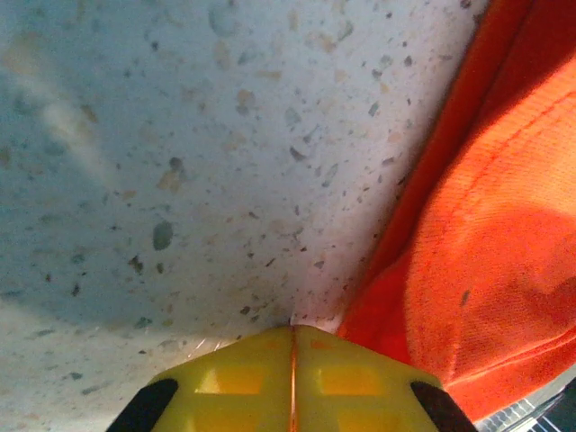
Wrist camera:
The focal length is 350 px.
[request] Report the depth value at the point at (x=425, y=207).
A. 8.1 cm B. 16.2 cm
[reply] A
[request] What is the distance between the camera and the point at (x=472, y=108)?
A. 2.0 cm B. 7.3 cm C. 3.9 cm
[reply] B
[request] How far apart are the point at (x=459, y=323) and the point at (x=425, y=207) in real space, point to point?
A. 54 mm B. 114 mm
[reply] A
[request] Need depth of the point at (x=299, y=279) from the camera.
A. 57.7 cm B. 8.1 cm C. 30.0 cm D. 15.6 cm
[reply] B
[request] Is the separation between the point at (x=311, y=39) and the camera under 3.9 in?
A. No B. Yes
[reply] B
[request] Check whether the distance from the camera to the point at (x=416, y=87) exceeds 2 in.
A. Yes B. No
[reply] A
